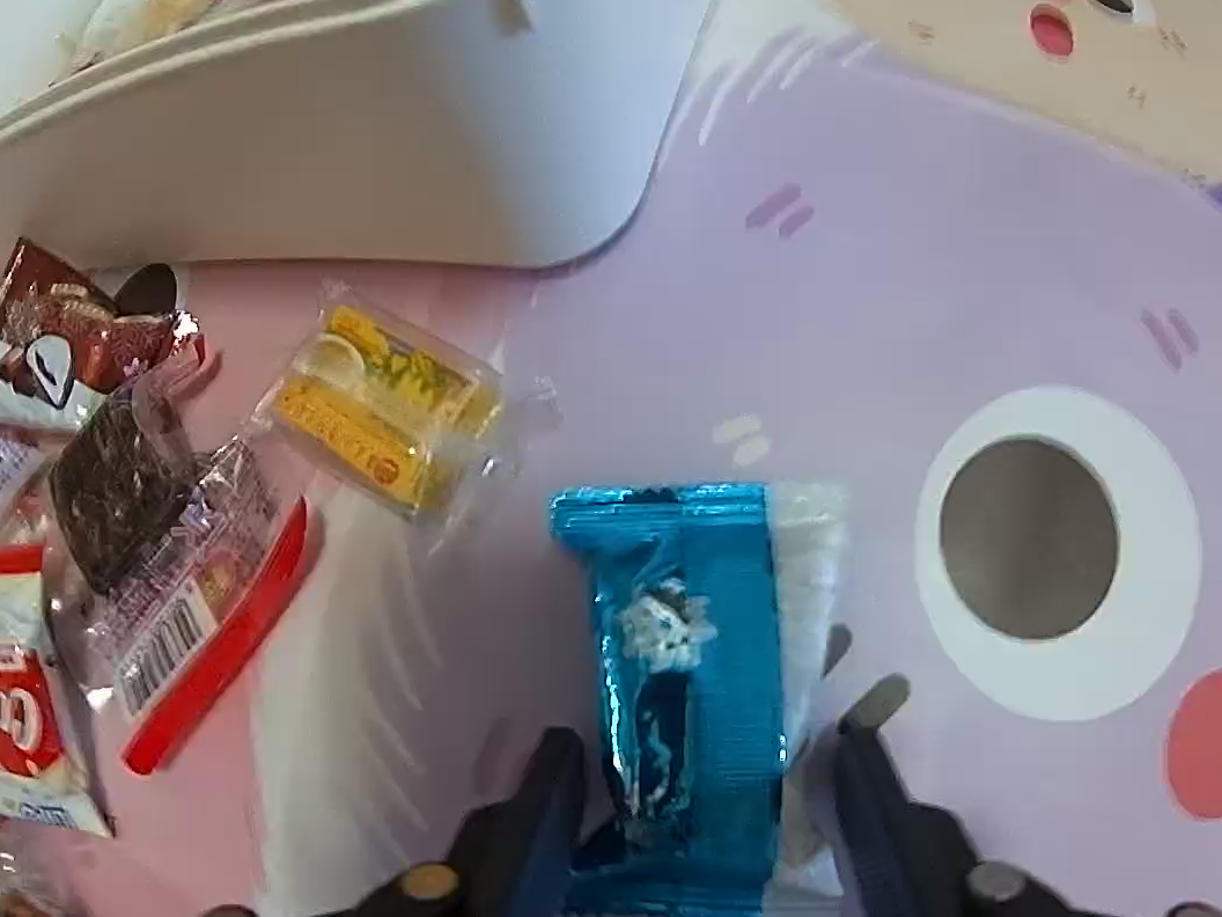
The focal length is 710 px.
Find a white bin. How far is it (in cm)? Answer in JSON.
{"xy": [477, 102], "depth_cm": 7.7}
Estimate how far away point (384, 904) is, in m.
0.069
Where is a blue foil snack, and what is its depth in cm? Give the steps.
Pixel: (683, 572)
Edges: (600, 708), (784, 700)
Apparent span = √((784 − 600)² + (708 − 700)²) = 184 px
True span ≈ 2.8 cm
Depth = focal length × true span ÷ apparent span = 710 × 2.8 ÷ 184 = 10.8 cm
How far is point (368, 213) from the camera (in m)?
0.113
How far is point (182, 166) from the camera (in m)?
0.089
